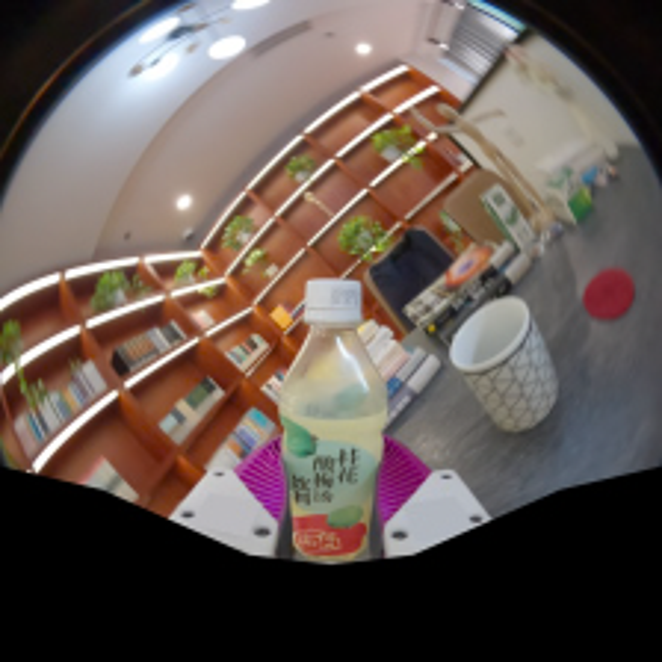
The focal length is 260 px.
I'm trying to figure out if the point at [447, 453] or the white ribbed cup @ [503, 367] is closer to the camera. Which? white ribbed cup @ [503, 367]
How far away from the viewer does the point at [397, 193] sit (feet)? 7.2
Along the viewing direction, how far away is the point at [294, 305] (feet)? 8.9
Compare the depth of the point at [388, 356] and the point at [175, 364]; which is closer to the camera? point at [388, 356]
